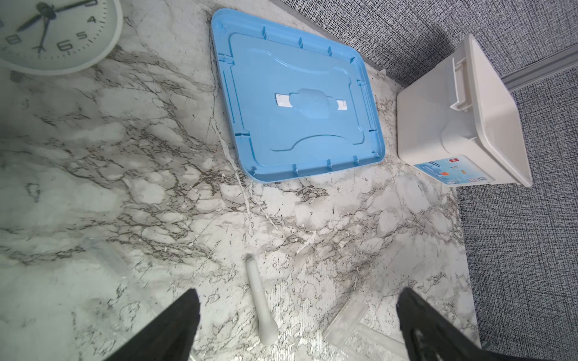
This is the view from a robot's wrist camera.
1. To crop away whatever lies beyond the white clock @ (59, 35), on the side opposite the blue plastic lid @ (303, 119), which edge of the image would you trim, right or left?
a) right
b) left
b) left
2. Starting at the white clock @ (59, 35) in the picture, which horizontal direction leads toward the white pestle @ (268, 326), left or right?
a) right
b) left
a) right
